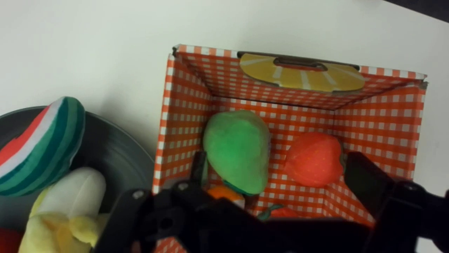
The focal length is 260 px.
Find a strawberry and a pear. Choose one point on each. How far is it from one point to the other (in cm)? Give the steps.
Strawberry: at (316, 159), depth ≈ 22.1 cm
Pear: at (236, 147), depth ≈ 21.7 cm
Gap in the image plane ≈ 6.9 cm
Depth gap = 22.1 − 21.7 = 0.4 cm
Straight-line distance = √(gap in the image plane² + depth gap²) = √(6.9² + 0.4²) = 6.9 cm
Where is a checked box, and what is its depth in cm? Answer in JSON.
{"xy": [186, 133], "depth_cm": 21.8}
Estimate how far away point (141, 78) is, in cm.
28.4
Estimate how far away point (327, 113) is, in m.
0.270
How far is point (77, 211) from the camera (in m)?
0.239
